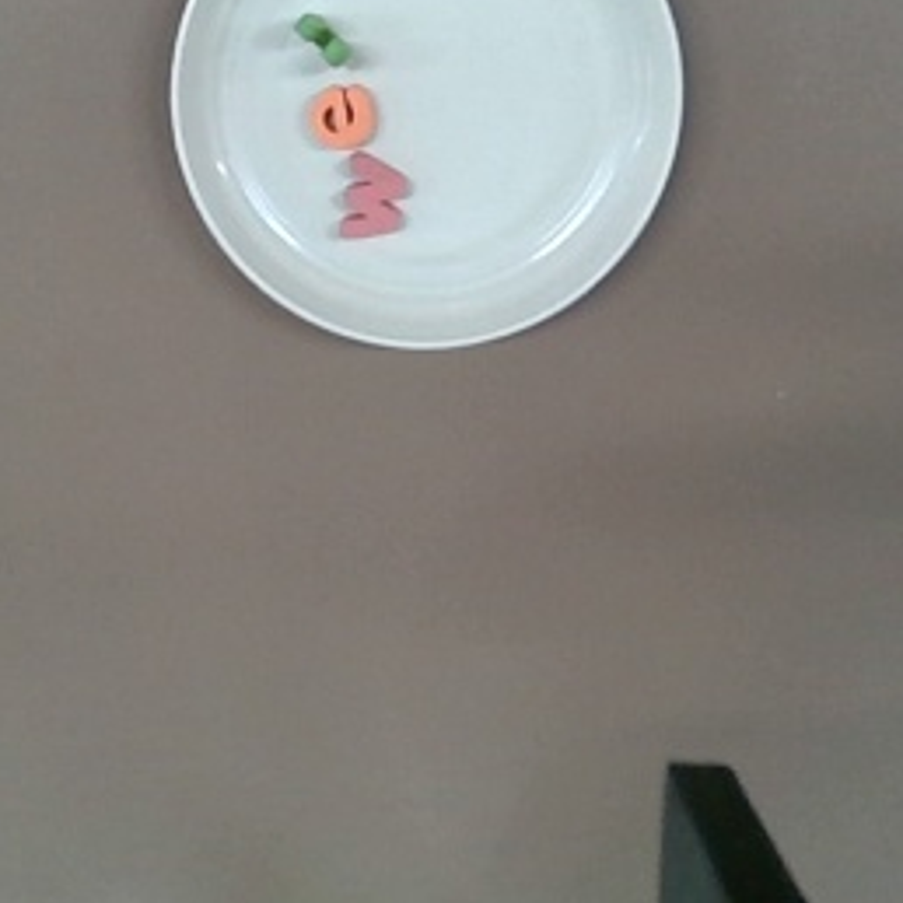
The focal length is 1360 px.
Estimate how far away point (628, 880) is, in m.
0.637
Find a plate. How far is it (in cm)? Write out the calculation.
Position in the image: (502, 15)
Edge pixels: (173, 92), (680, 92)
Size in pixels = 680 - 173 = 507 px
True size ≈ 19.7 cm
Distance = focal length * true size / size in pixels = 1360 * 19.7 / 507 = 52.8 cm
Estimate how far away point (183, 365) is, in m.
0.580
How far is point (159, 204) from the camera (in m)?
0.563
